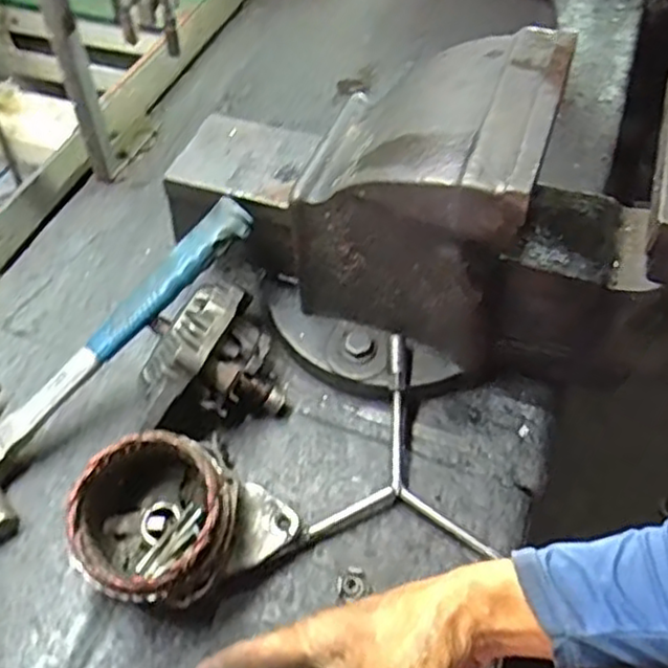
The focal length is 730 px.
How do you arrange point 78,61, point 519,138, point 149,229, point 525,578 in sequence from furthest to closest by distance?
1. point 149,229
2. point 78,61
3. point 519,138
4. point 525,578

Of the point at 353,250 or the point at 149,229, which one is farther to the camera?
the point at 149,229

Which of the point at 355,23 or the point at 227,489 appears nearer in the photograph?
the point at 227,489

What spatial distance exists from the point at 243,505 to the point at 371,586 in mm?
118

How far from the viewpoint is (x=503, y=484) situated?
0.64 m

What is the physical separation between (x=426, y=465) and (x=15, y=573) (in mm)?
351

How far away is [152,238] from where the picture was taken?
84.3cm

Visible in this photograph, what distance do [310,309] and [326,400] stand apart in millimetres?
90

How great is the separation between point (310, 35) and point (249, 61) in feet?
0.38

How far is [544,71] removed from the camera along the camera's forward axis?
536 millimetres

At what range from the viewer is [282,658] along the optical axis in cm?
43.0

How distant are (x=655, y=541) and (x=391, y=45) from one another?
880mm

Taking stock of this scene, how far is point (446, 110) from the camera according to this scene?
537 mm

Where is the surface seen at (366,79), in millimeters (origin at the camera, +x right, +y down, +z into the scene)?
(49, -375, 1036)

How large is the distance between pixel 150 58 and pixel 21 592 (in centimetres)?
69.2

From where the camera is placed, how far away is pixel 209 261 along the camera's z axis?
24.98 inches

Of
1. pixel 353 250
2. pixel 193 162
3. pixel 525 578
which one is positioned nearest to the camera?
pixel 525 578

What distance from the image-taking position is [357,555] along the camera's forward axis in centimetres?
60.8

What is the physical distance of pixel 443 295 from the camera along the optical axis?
2.019 ft

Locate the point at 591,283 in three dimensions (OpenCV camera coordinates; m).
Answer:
(0.201, -0.041, 0.572)

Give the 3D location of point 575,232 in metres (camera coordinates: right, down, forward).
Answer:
(0.200, -0.085, 0.600)

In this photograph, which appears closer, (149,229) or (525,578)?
(525,578)

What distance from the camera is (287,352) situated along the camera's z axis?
0.73m
